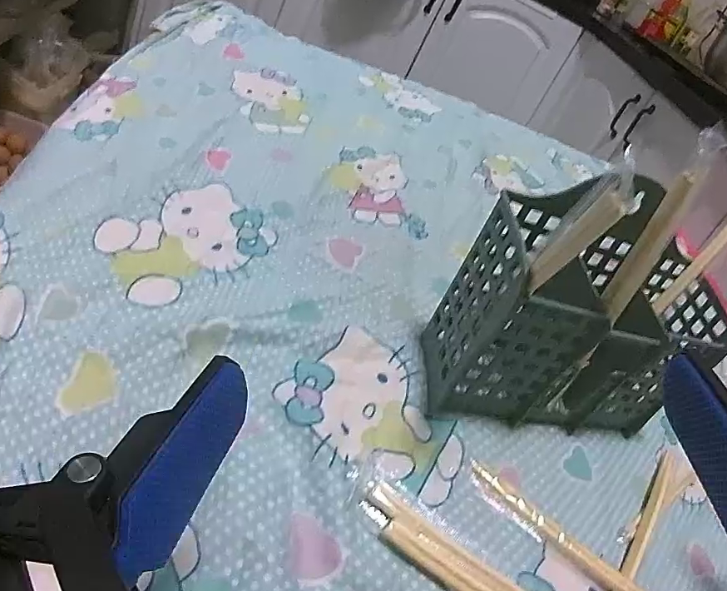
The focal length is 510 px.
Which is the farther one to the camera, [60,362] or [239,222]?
[239,222]

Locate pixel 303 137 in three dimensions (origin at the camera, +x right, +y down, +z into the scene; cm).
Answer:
(-6.0, -14.8, 47.1)

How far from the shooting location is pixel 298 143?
461 mm

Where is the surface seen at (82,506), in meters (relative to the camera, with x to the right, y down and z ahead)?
(-0.043, 0.033, 0.065)

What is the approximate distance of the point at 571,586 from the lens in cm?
24.5

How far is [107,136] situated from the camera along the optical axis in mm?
365

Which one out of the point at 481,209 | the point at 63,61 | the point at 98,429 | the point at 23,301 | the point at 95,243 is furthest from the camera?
the point at 63,61

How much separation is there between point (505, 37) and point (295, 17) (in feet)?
1.961

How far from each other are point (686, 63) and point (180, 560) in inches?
48.55

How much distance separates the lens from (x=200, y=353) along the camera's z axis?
0.277m

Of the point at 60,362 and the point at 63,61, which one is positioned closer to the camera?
the point at 60,362

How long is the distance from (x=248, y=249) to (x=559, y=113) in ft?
4.117

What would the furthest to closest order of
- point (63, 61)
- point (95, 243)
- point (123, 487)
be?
point (63, 61) → point (95, 243) → point (123, 487)

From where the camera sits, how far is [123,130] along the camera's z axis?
0.376 meters

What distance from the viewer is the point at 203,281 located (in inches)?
12.29

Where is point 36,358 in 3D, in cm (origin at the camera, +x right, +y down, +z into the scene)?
(-17.4, 3.9, 23.0)

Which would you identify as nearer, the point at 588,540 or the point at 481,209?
the point at 588,540

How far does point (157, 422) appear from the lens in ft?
0.290

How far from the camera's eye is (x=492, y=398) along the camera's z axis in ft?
0.999

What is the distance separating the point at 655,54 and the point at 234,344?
1.269 meters

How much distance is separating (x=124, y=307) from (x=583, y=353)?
0.263 metres

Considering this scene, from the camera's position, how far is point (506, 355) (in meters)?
0.274

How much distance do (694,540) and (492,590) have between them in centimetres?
18.5
